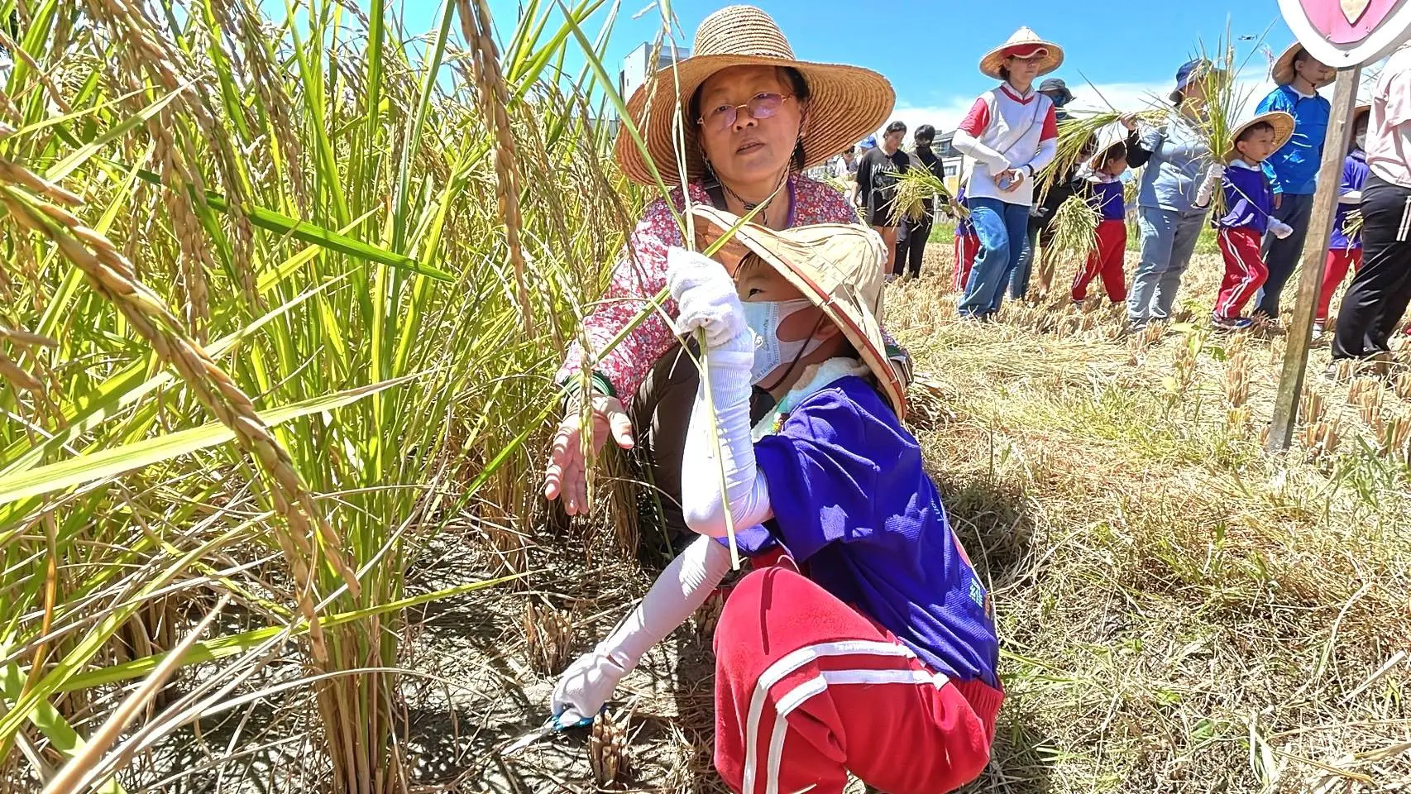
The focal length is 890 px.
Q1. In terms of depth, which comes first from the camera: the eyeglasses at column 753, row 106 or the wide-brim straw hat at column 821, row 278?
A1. Closer: the wide-brim straw hat

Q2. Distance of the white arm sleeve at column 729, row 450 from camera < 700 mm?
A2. No.

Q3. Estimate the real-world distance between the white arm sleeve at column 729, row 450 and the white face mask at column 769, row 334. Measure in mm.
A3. Somewhere around 247 mm.

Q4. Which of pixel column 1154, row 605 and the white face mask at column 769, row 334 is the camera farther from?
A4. Farther: pixel column 1154, row 605

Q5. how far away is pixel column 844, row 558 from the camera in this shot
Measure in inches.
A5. 38.9 in or so.

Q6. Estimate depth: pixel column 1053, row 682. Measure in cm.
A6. That's 116.8 cm.

